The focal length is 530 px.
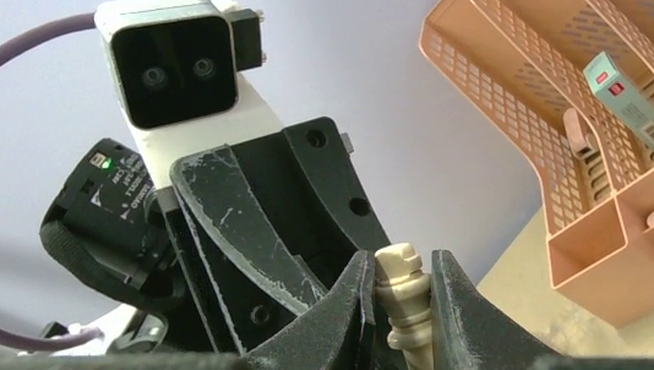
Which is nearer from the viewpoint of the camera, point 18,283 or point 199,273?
point 199,273

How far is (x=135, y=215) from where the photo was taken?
0.875ft

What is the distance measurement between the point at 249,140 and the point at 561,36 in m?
0.537

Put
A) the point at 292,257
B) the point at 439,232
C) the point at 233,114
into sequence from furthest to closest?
the point at 439,232, the point at 233,114, the point at 292,257

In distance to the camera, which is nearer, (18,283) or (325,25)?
(325,25)

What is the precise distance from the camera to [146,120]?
214 mm

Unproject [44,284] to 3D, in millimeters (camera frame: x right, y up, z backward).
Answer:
(-362, -131, -746)

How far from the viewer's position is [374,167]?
712 millimetres

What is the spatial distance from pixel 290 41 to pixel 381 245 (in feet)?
1.697

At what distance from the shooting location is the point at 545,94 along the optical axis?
2.171ft

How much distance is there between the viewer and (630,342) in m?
0.453

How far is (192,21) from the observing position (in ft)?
0.661

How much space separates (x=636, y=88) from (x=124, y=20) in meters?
0.495

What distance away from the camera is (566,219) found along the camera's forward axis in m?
0.543

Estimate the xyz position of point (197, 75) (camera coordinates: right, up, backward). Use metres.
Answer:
(-0.048, 0.041, -0.213)

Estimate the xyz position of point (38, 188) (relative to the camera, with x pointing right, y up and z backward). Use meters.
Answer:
(-0.344, -0.005, -0.702)

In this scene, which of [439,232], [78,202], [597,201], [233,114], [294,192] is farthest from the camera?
[439,232]

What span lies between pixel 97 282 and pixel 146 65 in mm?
139

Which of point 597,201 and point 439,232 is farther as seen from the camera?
point 439,232

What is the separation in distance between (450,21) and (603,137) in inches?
9.12

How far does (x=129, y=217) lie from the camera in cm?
26.6

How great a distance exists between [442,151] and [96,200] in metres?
0.516

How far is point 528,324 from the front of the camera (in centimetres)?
59.6
